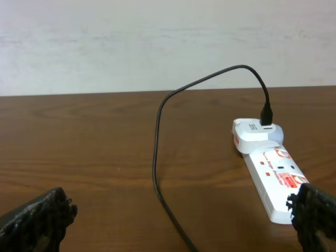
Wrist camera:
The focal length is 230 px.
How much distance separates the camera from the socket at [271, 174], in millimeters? 298 mm
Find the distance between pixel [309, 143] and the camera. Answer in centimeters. 38.9 cm
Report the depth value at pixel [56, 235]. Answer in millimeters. 84 mm
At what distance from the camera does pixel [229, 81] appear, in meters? 0.610 m
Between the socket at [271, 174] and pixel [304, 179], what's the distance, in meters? 0.042 m
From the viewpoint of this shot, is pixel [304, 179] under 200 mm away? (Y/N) N
